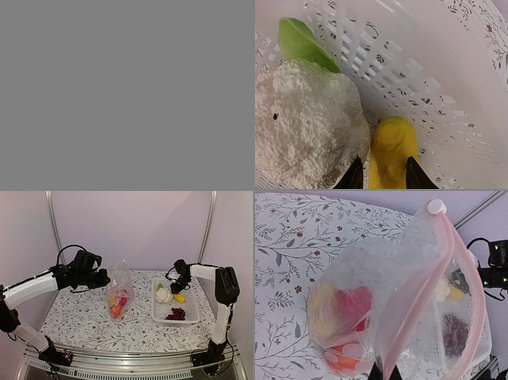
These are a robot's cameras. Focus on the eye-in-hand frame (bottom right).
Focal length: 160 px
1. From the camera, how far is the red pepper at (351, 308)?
About 208 millimetres.
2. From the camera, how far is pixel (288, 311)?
About 286 millimetres.
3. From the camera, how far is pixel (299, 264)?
About 330 millimetres.
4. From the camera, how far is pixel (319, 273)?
About 345 millimetres.
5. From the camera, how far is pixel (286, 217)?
About 349 millimetres.
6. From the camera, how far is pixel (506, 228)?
About 516 millimetres.
